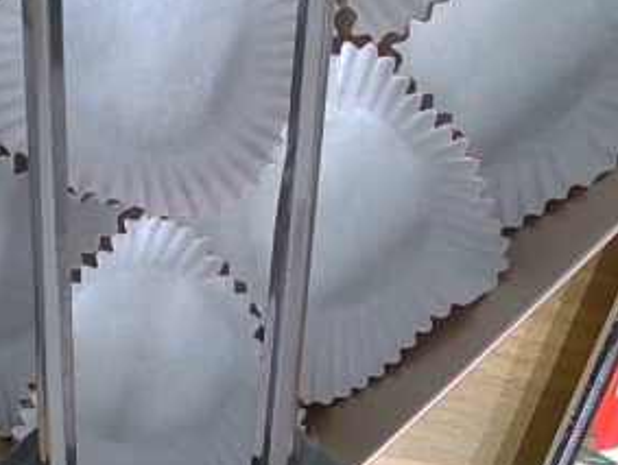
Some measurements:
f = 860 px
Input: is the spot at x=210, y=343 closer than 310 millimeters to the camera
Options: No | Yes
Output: Yes
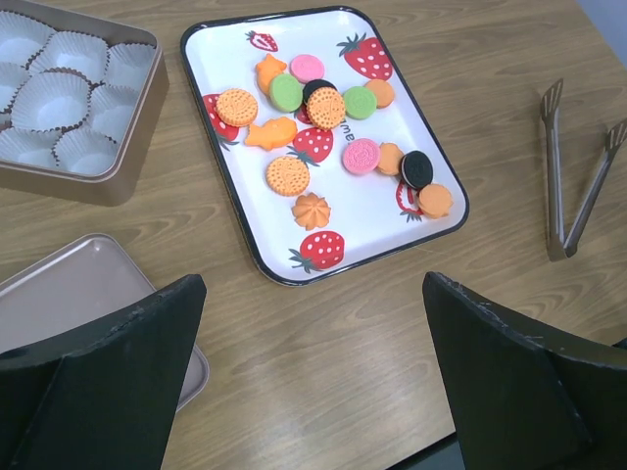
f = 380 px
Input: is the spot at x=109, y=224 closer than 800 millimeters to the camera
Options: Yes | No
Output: Yes
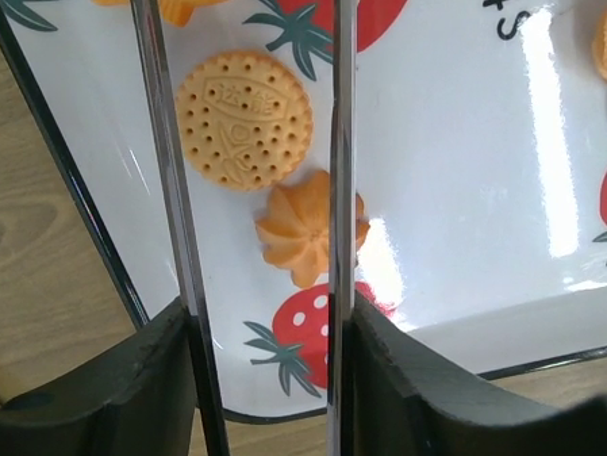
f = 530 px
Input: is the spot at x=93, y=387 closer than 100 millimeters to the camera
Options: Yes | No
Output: Yes
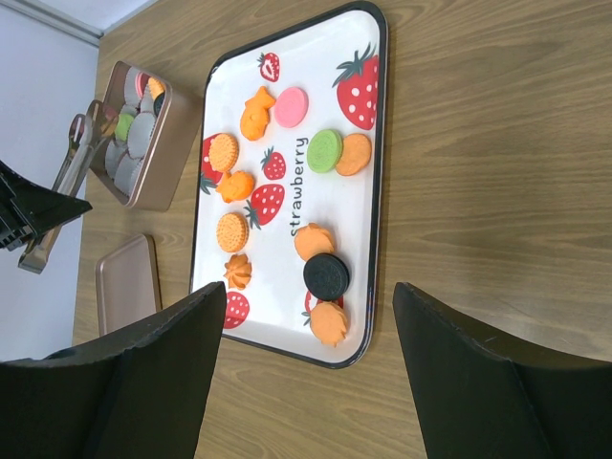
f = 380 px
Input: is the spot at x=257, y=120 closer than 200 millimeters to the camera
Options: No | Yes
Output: No
